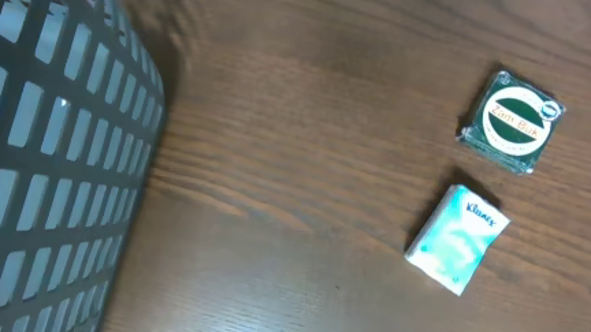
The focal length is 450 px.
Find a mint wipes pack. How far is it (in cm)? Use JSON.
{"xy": [467, 223], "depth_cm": 34.8}
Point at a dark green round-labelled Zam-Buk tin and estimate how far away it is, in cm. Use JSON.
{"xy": [517, 114], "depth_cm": 35.8}
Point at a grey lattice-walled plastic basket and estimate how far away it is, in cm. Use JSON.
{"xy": [14, 89], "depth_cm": 16.9}
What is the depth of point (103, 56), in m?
0.235
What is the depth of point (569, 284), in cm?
37.6
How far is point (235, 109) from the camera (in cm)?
38.7
